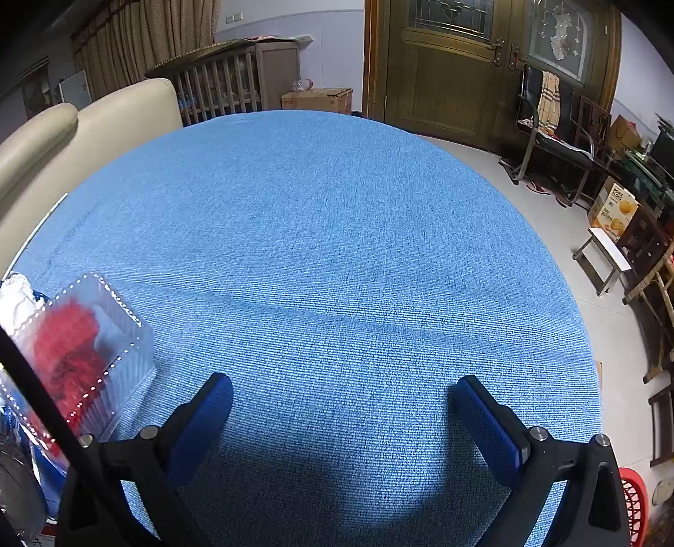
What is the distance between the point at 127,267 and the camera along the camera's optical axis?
0.541ft

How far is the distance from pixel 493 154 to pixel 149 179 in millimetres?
2506

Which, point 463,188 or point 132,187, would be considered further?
point 132,187

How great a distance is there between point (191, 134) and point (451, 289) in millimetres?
498

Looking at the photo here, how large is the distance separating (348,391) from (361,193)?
0.516ft

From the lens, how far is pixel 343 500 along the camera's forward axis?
2.98 inches

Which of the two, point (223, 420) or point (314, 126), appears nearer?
point (223, 420)

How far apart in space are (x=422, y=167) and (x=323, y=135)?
0.462 ft

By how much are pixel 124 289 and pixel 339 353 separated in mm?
162

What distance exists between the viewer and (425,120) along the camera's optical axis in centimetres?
196.8

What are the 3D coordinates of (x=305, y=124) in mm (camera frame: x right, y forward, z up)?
(-48, 357, 227)

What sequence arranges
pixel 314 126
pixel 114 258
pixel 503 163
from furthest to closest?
pixel 503 163
pixel 314 126
pixel 114 258

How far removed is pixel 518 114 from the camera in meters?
1.49

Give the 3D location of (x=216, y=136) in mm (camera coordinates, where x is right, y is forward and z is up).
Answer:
(-191, 355, 222)

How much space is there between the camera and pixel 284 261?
162 mm

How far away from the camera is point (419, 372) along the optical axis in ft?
0.37

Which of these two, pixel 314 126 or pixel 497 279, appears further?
pixel 314 126

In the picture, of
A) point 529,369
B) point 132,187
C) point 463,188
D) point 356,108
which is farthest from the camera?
point 356,108

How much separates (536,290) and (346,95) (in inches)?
85.73

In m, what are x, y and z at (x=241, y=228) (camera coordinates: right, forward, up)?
(-0.070, 0.186, 0.034)

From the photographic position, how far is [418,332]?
127 millimetres

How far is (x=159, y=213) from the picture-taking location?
212 mm

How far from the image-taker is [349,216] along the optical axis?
19.2 cm
